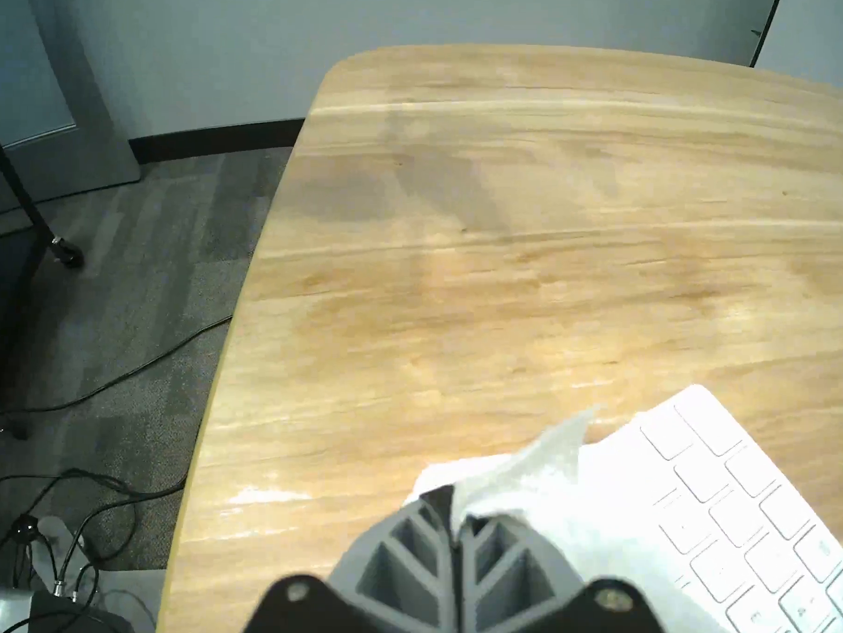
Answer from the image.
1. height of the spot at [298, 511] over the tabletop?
0.0 centimeters
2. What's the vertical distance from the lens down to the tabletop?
15.4 centimeters
